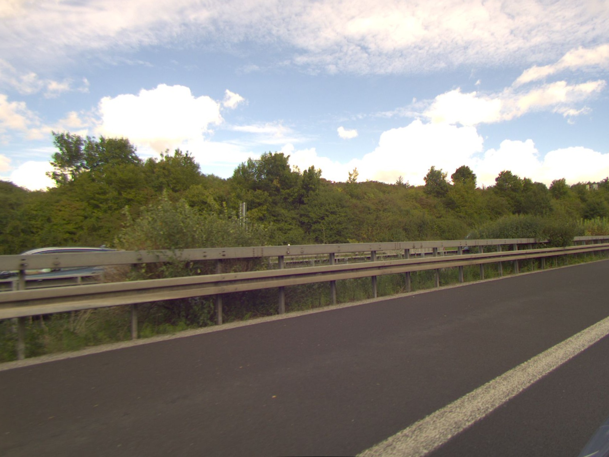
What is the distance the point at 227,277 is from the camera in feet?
20.5

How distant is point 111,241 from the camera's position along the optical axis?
647cm

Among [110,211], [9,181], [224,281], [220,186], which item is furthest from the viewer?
[220,186]

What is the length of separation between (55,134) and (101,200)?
30.3ft

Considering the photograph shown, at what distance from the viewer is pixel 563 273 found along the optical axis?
11781mm

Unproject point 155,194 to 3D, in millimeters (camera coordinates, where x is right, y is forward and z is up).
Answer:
(-16814, 43577, 3711)

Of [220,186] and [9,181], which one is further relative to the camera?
[220,186]

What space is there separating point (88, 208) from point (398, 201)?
134 feet

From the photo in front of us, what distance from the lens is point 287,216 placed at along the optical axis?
46.0 meters

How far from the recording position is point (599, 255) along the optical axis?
1915 centimetres

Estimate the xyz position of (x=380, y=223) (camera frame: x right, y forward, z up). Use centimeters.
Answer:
(1049, 5156, 61)

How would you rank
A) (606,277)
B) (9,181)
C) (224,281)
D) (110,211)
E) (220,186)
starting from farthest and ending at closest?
(220,186)
(9,181)
(110,211)
(606,277)
(224,281)

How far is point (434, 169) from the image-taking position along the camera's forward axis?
216ft

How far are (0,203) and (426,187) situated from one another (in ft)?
192

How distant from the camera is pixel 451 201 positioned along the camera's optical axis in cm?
6313

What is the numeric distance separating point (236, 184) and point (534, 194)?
187 feet

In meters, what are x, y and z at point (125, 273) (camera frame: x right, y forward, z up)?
(-2.88, 6.24, -0.70)

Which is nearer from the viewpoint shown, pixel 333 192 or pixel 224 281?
pixel 224 281

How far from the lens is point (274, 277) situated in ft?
22.4

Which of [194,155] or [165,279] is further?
[194,155]

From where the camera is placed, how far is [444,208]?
59358 mm

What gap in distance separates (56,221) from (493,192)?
240 ft

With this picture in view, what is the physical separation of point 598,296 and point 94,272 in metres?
10.4
